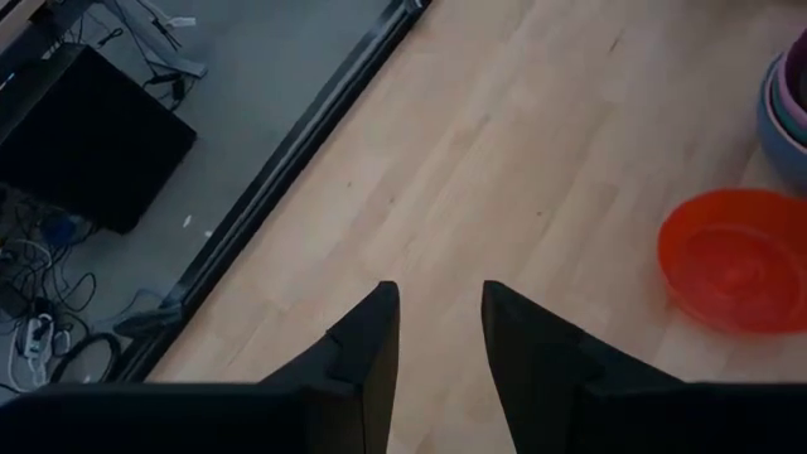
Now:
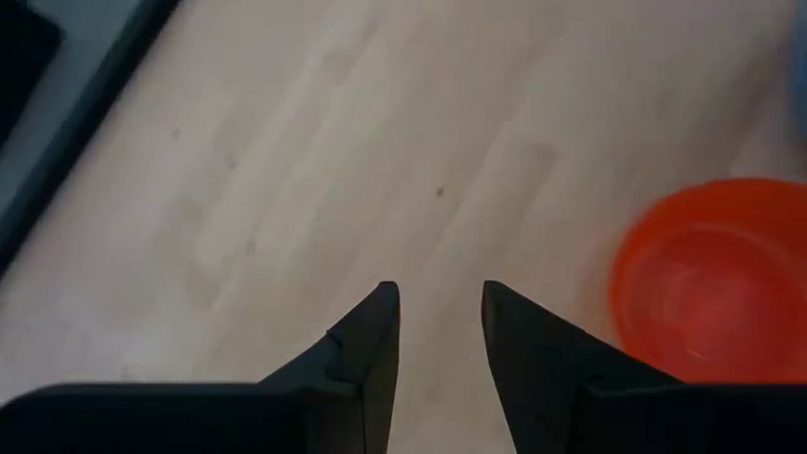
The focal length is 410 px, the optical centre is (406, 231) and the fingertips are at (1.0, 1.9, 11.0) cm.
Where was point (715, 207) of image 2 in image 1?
[723, 212]
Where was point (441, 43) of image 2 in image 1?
[536, 124]
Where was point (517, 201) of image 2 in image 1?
[592, 218]
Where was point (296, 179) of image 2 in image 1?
[438, 209]
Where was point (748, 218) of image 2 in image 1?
[747, 219]
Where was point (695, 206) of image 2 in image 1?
[709, 211]
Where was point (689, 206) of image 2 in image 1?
[705, 211]
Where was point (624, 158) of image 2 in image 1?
[662, 189]
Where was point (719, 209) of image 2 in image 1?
[726, 214]
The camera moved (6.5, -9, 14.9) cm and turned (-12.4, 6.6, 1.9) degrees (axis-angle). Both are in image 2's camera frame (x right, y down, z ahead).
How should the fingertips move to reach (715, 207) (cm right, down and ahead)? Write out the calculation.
In image 1: (723, 212)
Lens distortion: small
Without the rotation = (723, 212) rotated by (12.4, -6.6, -1.9) degrees = (661, 116)
Shift in y = 116 − 207 = -91 px
Pixels from centre = 116 − 231 = -115 px
Depth = (focal length × move down − pixels from centre × move ahead) / shift = (410 × (-9) − (-115) × 14.9) / (-91) = (-3690 − (-1713.5)) / (-91) = -1976.5 / (-91) = 21.7 cm
Right of the camera ≈ 16.6 cm
Down from the camera ≈ -1.3 cm
Offset = (right, down, depth) − fingertips = (16.6, -1.3, 21.7) − (1.0, 1.9, 11.0) = (15.6, -3.2, 10.7) cm
Between the fingers? no
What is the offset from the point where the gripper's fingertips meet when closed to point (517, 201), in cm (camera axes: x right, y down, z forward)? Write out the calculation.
In image 1: (592, 218)
Lens distortion: small
Without the rotation = (592, 218) rotated by (12.4, -6.6, -1.9) degrees = (540, 124)
Shift in y = 124 − 201 = -77 px
Pixels from centre = 124 − 231 = -107 px
Depth = (focal length × move down − pixels from centre × move ahead) / shift = (410 × (-9) − (-107) × 14.9) / (-77) = (-3690 − (-1594.3)) / (-77) = -2095.7 / (-77) = 27.2 cm
Right of the camera = (x − centre x) × depth / focal length = (517 − 406) × 27.2 / 410 = 7.4 cm
Down from the camera = (y − centre y) × depth / focal length = (201 − 231) × 27.2 / 410 = -2.0 cm
Offset = (right, down, depth) − fingertips = (7.4, -2.0, 27.2) − (1.0, 1.9, 11.0) = (6.4, -3.9, 16.2) cm
Between the fingers? no
